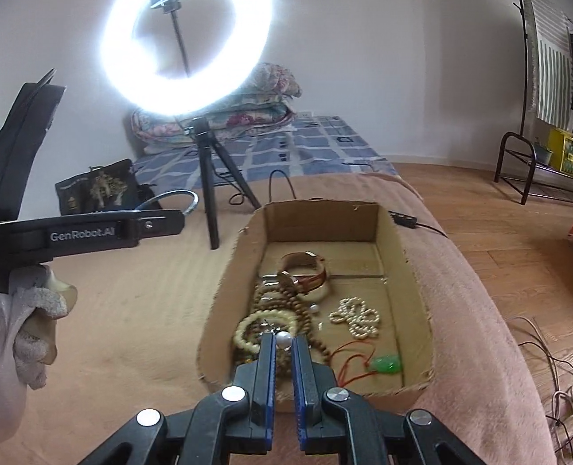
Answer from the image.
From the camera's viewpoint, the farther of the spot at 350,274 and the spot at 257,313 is the spot at 350,274.
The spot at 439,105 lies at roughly 143.3 centimetres from the camera.
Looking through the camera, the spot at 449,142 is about 155.9 centimetres away.
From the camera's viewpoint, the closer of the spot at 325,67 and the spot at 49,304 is the spot at 49,304.
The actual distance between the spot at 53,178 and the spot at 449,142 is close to 211.3 centimetres.
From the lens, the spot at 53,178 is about 62.1 centimetres away.
